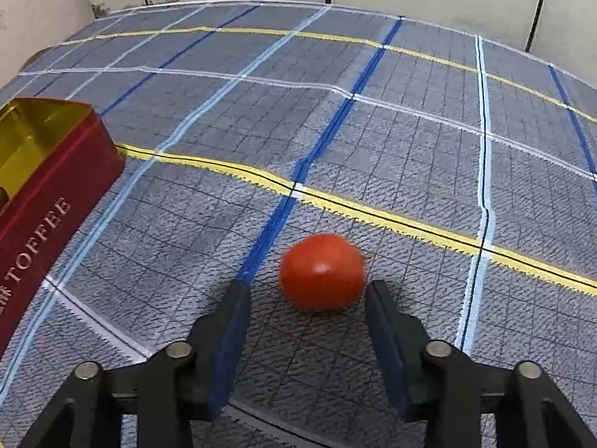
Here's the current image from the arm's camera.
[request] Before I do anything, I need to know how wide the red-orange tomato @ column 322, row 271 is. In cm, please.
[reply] 3.3 centimeters
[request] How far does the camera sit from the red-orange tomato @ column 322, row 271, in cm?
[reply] 11.5 centimeters
